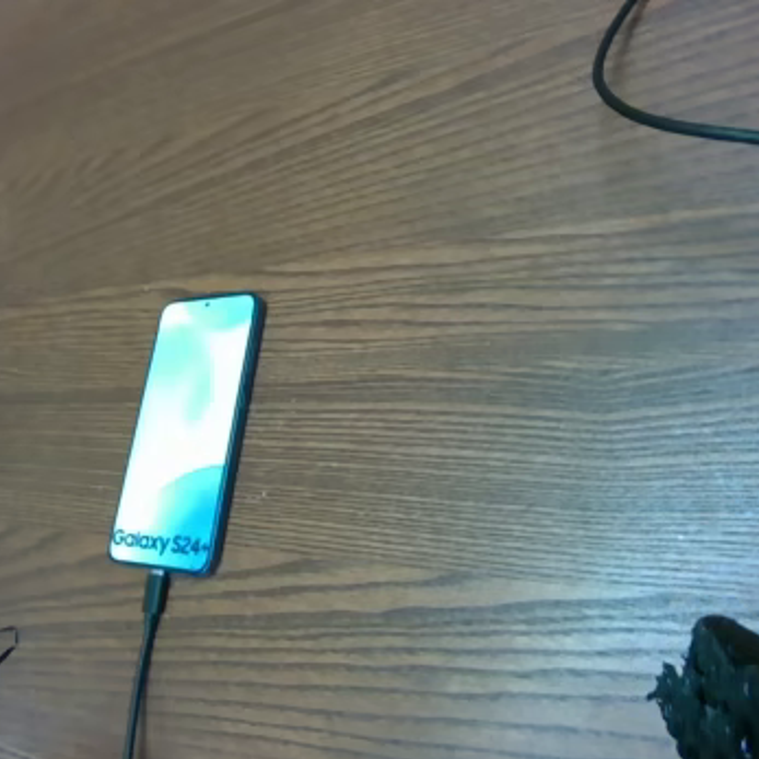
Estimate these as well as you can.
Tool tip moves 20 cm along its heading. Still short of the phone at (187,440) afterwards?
yes

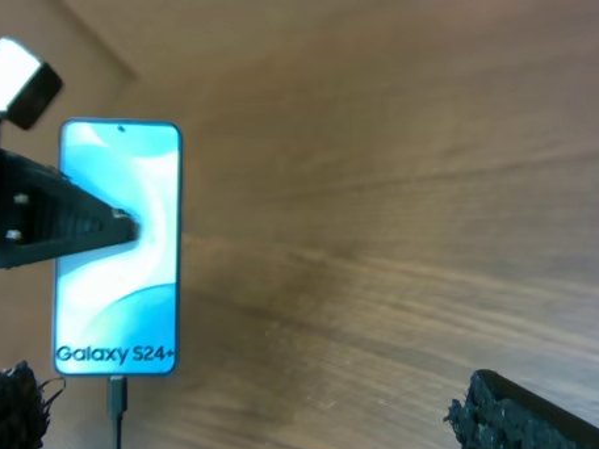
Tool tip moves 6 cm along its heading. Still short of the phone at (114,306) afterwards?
yes

